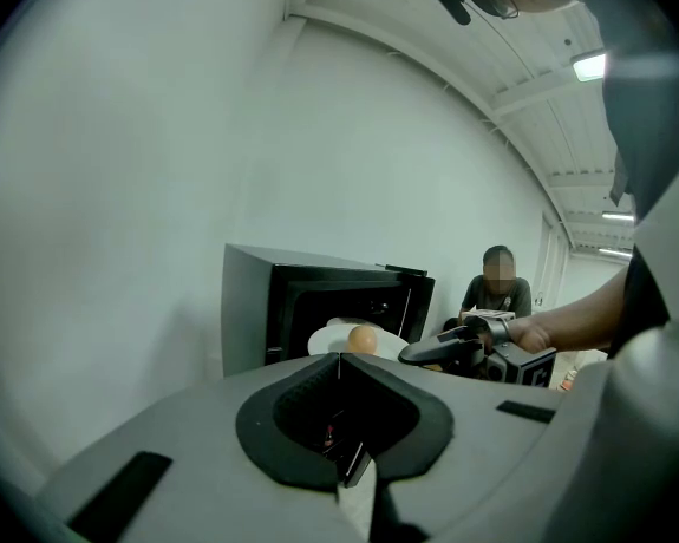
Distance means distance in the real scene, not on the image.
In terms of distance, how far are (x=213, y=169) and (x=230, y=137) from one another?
200 mm

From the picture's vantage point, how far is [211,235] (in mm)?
756

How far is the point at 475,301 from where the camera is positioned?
1.148 metres

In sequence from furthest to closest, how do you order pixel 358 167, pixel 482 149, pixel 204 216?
pixel 482 149 → pixel 358 167 → pixel 204 216

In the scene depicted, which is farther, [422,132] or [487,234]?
[487,234]

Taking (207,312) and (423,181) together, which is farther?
(423,181)

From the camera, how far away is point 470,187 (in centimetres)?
132.5

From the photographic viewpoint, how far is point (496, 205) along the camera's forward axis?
59.13 inches

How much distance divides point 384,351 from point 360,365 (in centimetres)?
18.0

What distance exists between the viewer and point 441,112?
110.3cm

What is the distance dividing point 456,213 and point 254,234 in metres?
1.527

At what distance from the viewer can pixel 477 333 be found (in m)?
0.203

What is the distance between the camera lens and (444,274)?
1.376 metres

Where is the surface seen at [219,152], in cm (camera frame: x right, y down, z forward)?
(-60.6, -59.5, 69.0)

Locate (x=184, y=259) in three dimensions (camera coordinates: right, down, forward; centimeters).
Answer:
(-75.2, -5.6, 70.4)

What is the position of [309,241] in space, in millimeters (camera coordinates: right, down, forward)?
(-162, -165, 959)

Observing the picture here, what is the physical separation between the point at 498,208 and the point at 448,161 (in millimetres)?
956

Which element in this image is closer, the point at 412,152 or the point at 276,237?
the point at 276,237

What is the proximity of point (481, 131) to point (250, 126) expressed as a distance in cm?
218.3

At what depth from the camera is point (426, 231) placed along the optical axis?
4.042 ft

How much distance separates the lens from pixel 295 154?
2.763ft

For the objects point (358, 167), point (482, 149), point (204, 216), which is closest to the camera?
point (204, 216)

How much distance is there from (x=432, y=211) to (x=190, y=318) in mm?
1696
